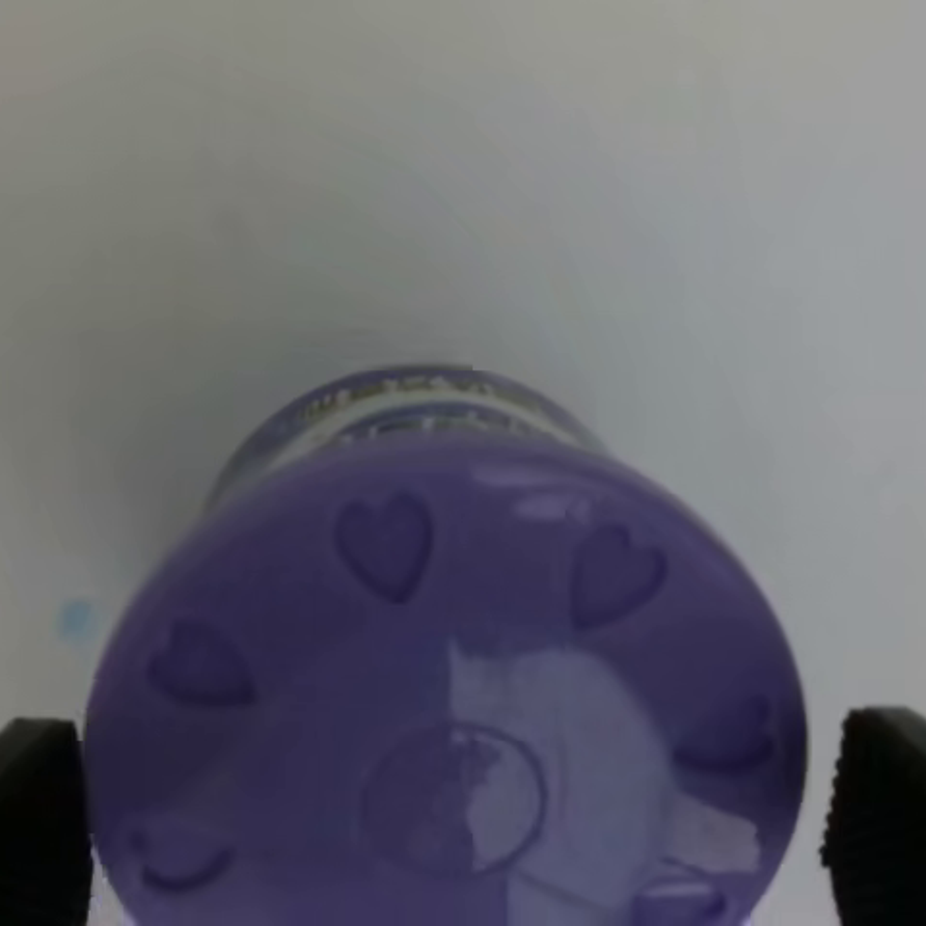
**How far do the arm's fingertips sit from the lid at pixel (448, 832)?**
1.2 centimetres from the fingertips.

